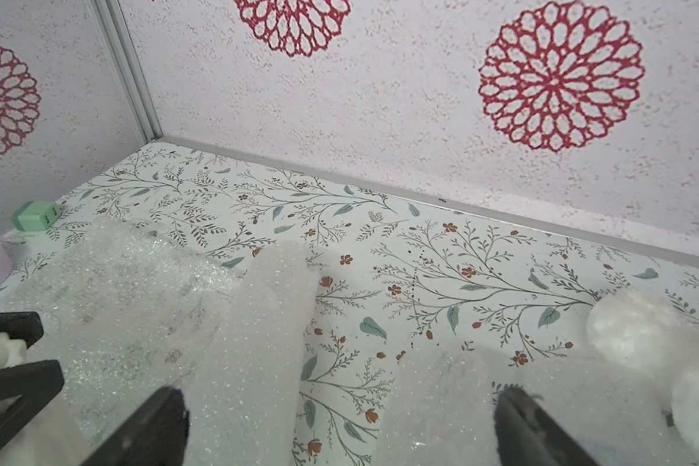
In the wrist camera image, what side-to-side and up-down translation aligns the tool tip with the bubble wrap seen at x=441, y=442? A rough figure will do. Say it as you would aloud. Six centimetres right, seventeen centimetres down
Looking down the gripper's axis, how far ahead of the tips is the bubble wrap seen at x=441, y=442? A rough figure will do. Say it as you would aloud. Ten centimetres
